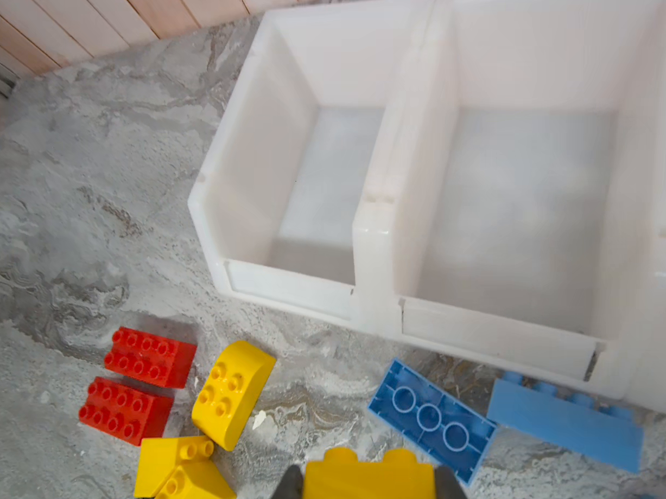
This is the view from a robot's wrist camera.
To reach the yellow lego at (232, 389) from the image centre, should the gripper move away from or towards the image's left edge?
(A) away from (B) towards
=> B
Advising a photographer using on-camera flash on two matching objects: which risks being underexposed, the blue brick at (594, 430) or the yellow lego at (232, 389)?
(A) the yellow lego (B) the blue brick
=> A
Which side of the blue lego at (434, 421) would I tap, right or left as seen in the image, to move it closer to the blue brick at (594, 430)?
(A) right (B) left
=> B
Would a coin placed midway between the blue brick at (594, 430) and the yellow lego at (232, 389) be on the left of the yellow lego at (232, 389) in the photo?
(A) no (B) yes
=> A
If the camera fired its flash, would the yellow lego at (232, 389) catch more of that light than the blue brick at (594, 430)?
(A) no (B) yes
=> A
